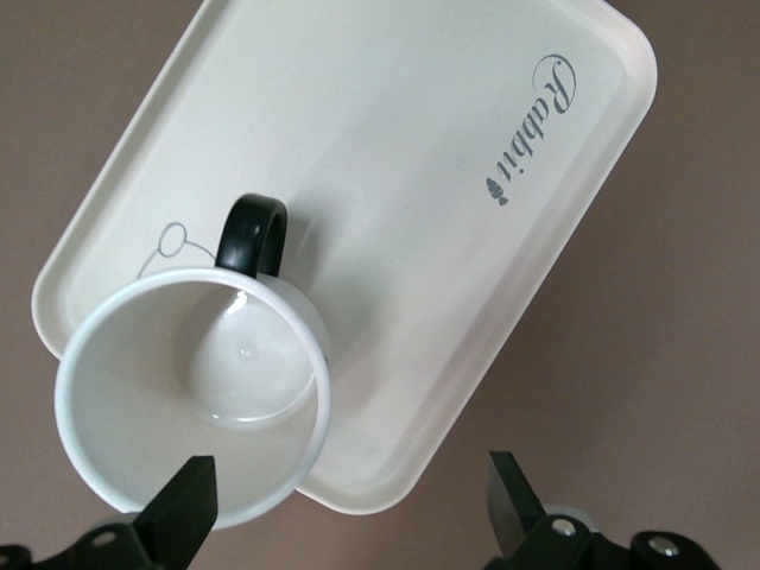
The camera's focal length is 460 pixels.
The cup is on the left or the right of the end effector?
left

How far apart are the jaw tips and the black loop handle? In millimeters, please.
90

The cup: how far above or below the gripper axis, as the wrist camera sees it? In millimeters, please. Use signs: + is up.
17

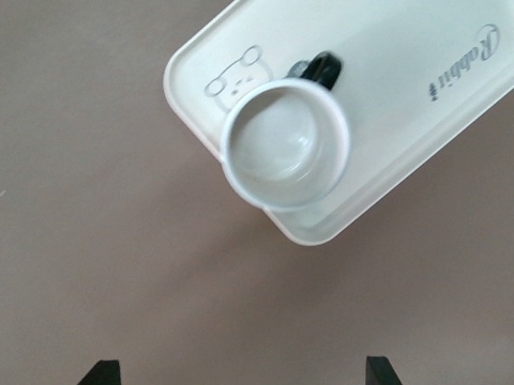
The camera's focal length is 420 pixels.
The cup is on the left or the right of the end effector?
right

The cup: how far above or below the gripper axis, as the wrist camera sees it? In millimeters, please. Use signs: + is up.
115

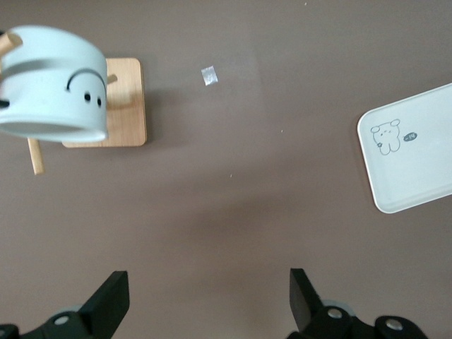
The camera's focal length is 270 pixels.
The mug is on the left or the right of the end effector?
left

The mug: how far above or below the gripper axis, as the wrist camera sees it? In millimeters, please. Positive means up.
137

